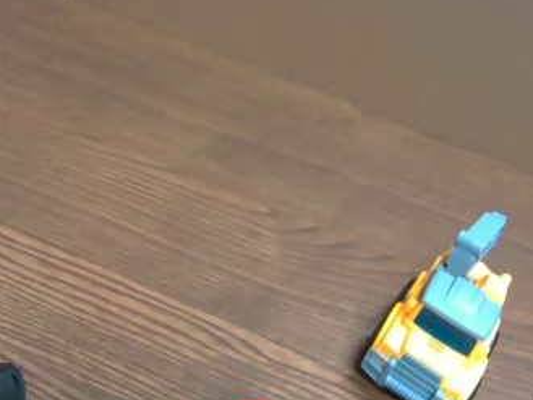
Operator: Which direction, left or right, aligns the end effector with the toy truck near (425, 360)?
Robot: Right
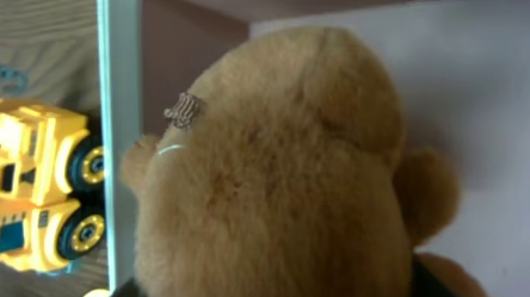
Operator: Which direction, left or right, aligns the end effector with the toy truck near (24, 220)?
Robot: Left
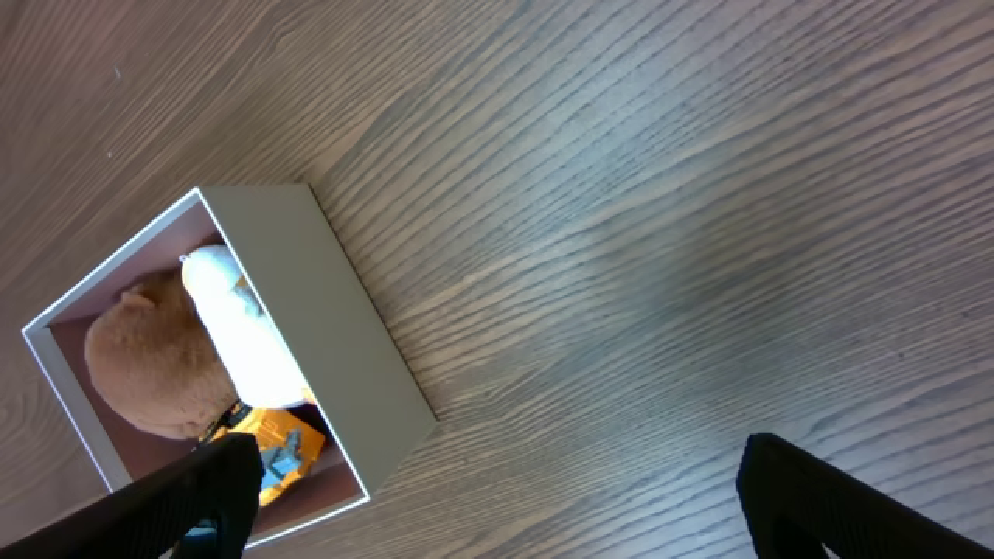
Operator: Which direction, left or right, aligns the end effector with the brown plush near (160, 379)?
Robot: Left
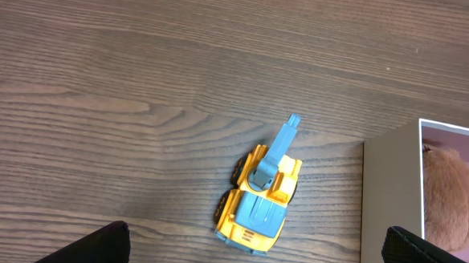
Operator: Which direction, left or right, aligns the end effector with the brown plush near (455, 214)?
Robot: Right
